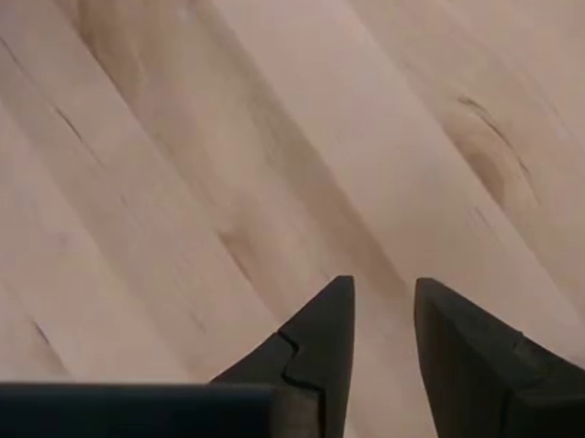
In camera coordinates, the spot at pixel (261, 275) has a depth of 17.9 centimetres.
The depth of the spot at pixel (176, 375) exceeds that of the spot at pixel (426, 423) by 2.9 centimetres.
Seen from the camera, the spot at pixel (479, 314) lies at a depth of 7.9 centimetres.
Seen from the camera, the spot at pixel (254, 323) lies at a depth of 18.1 centimetres.
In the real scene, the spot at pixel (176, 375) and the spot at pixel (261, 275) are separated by 5.6 centimetres, point to point.
